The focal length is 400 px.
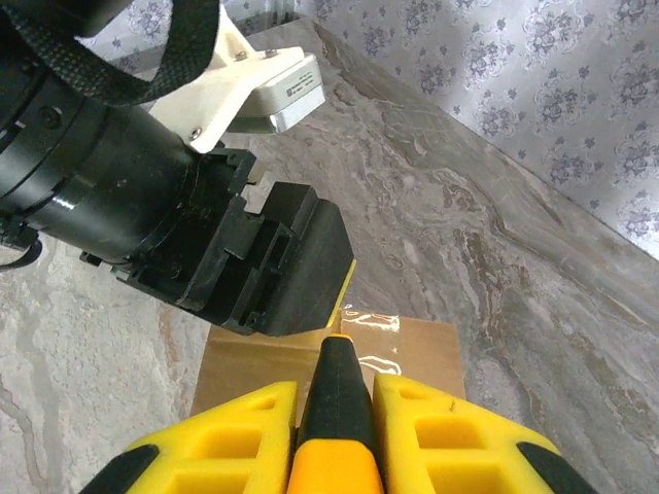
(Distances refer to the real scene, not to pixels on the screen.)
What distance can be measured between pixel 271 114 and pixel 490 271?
1.199 feet

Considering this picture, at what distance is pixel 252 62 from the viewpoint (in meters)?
0.180

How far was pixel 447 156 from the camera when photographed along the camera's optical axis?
1.843 ft

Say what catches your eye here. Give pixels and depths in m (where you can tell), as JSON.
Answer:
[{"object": "utility knife", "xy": [334, 381], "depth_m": 0.086}, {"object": "clear tape", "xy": [369, 323]}]

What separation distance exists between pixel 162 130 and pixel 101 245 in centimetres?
4.7

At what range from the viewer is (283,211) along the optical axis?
6.32 inches

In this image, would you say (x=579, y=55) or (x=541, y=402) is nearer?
(x=541, y=402)

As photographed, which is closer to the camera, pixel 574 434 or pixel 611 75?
pixel 574 434

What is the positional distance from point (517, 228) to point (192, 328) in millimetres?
402

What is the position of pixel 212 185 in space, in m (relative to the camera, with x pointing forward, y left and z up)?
(0.148, 0.043, 0.023)

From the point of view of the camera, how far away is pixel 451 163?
555 millimetres

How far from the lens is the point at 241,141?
0.510 m

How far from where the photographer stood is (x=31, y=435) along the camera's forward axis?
30.0cm

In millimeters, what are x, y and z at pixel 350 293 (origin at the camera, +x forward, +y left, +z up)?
(415, -20, -48)

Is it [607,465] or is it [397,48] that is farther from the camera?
[397,48]

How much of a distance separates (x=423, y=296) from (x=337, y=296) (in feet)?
0.863

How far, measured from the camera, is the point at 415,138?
0.572 meters

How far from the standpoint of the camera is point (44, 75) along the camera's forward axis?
107mm
